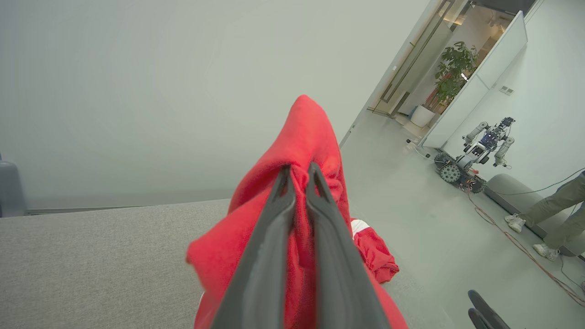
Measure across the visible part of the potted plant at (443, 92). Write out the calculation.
True span ≈ 122.1 cm
Edges: (431, 119), (466, 46)
Span in the image = √((466 - 431)² + (119 - 46)²) = 81 px
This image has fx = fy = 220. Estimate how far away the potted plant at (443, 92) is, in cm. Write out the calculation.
Depth = focal length · true span / span in the image = 220 · 122.1 / 81 = 331.6 cm
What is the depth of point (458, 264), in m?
1.454
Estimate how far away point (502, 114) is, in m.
2.672
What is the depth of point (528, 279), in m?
1.625
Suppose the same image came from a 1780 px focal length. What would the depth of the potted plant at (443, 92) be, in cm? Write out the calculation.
Depth = focal length · true span / span in the image = 1780 · 122.1 / 81 = 2683.2 cm
